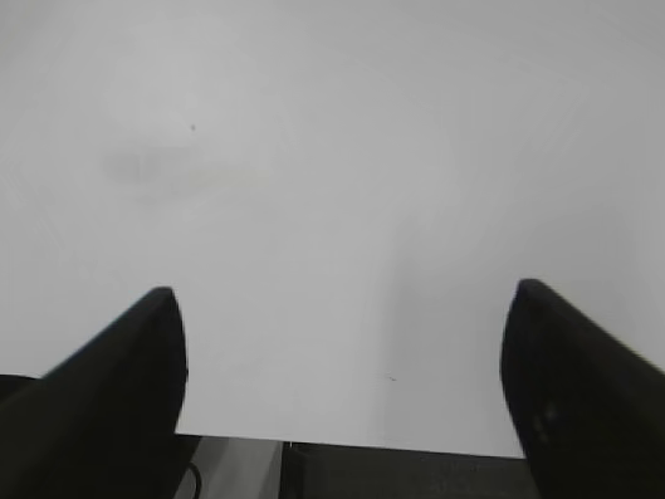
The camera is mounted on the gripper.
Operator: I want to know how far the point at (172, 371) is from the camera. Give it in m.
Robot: 0.12m
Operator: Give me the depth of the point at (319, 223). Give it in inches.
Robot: 12in
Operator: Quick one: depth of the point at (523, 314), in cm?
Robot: 11cm
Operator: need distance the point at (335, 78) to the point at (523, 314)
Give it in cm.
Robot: 21cm
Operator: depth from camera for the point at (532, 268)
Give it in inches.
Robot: 12in
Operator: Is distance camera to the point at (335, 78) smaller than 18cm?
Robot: no
